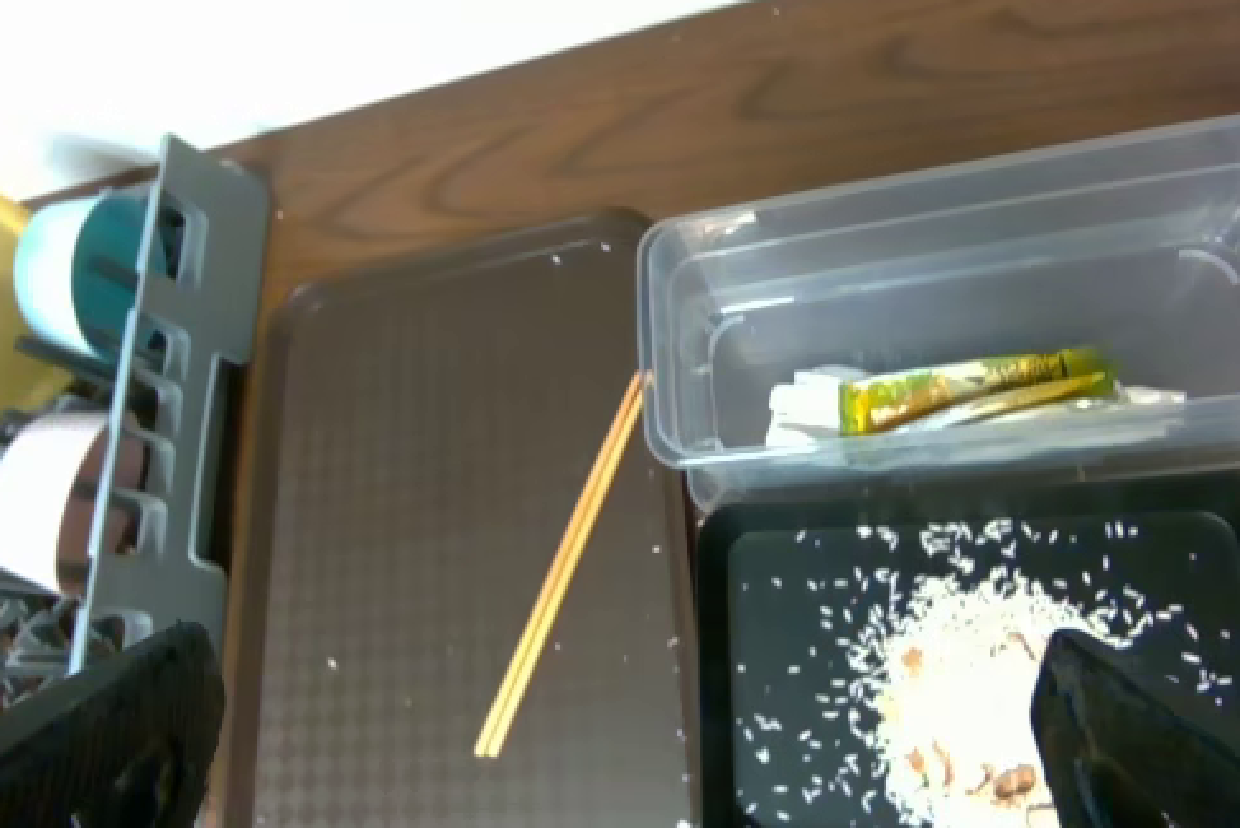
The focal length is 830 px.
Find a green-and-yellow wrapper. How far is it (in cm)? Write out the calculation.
Location: (887, 401)
Edge pixels: (842, 410), (1102, 358)
Span in the image = √((1102 − 842)² + (410 − 358)²) = 265 px
Physical span ≈ 12.8 cm
Distance from the camera = focal length × physical span ÷ span in the image = 830 × 12.8 ÷ 265 = 40.1 cm
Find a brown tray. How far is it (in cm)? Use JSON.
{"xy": [451, 360], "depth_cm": 56.1}
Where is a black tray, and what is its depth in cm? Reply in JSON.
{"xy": [1215, 515], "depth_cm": 39.5}
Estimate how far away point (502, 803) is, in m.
0.452
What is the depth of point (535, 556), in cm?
49.6
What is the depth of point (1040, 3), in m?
0.520
